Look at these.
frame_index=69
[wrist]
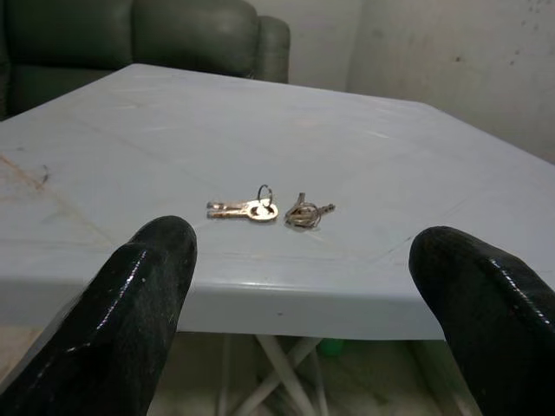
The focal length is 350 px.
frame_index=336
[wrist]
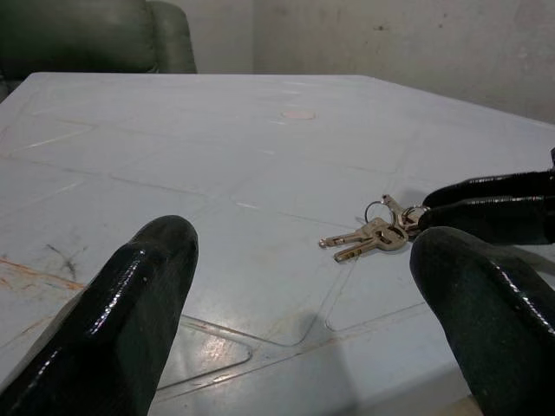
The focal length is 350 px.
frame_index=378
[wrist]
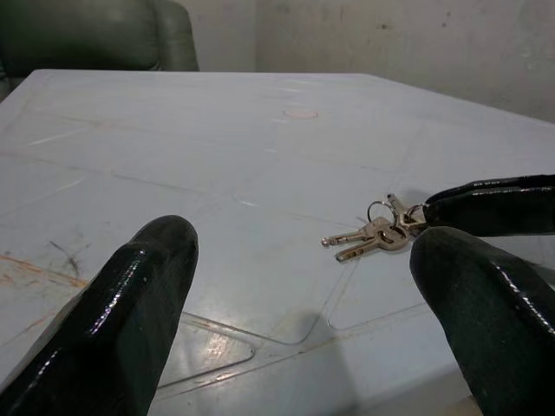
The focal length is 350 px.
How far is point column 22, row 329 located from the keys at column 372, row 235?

about 19.0 centimeters

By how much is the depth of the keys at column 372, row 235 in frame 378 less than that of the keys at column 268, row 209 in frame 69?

6.9 centimeters

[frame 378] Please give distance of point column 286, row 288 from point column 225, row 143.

about 22.9 centimeters

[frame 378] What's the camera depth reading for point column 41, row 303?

about 16.6 centimeters

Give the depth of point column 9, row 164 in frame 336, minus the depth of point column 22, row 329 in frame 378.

15.5 centimeters

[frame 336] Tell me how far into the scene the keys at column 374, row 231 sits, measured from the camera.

about 23.1 centimeters

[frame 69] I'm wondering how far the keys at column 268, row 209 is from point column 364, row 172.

about 17.0 centimeters

